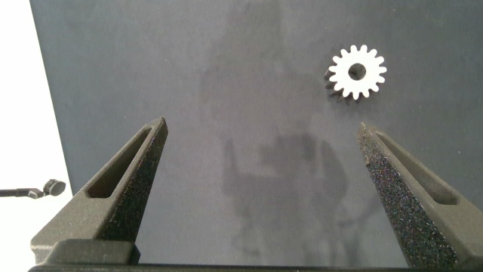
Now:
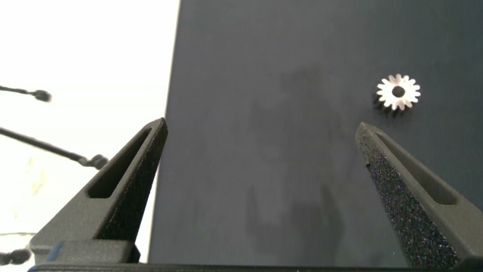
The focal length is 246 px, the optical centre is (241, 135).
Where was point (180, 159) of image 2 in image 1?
hidden
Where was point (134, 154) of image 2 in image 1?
on the gripper
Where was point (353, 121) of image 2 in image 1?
[307, 118]
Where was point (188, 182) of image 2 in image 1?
hidden
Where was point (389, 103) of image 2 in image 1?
[348, 90]
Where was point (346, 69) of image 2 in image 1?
[283, 47]
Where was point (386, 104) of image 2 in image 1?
[345, 93]
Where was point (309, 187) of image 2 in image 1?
[271, 216]
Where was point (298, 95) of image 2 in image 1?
[229, 98]
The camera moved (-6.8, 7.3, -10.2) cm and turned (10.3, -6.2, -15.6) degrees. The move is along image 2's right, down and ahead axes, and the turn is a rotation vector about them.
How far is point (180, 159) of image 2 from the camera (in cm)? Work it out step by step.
In image 1: hidden, so can't triangulate
Estimated depth: about 41.2 cm
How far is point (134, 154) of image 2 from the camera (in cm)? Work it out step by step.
In image 1: it moves with the camera, so can't triangulate
Estimated depth: about 9.8 cm
